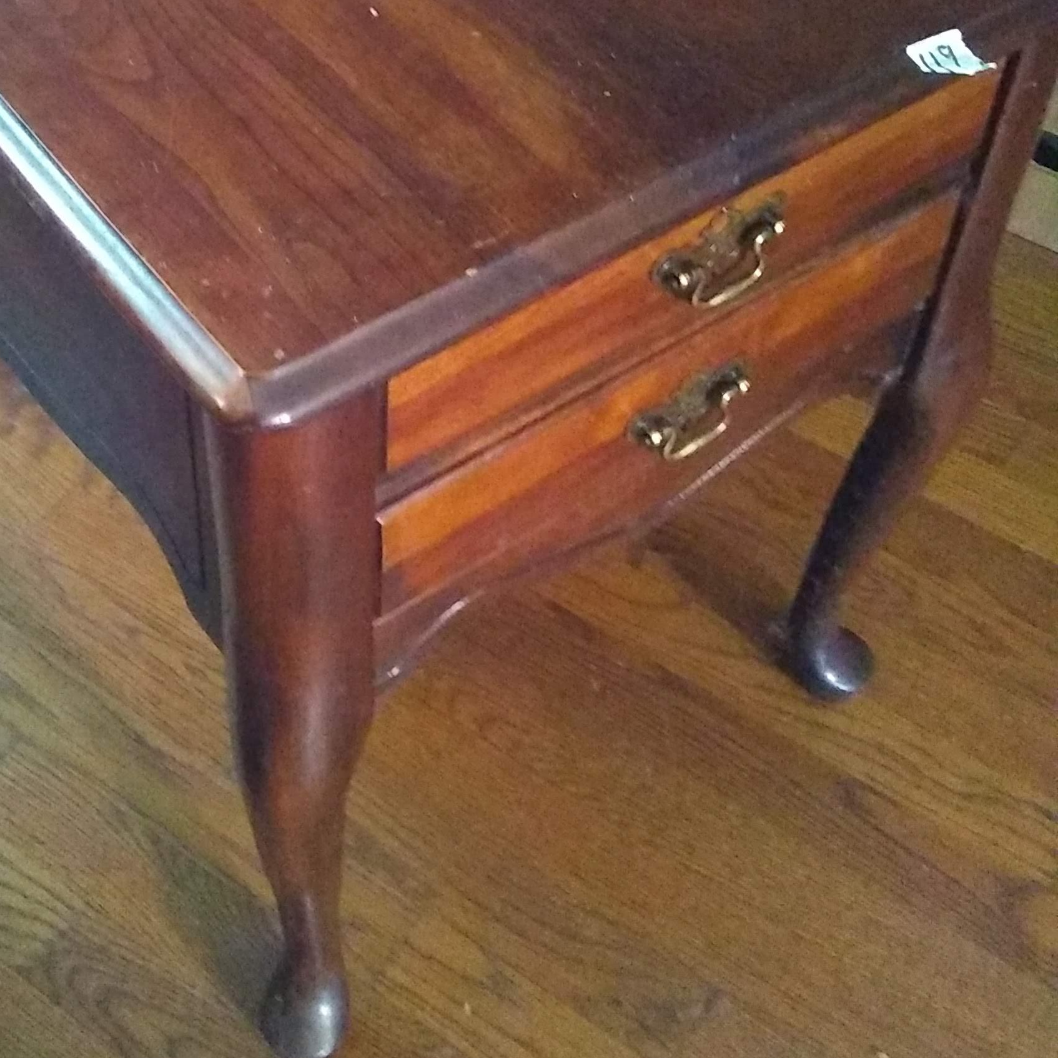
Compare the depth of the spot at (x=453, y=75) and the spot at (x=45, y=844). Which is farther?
spot at (x=45, y=844)
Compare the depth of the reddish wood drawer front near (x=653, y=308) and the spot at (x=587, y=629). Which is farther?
spot at (x=587, y=629)
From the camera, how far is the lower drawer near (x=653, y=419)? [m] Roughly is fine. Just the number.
1.6
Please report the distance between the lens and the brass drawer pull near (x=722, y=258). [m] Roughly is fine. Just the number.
1.5
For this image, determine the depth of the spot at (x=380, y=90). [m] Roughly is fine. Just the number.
1.5
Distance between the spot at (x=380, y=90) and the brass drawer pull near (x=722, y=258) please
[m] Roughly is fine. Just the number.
0.2
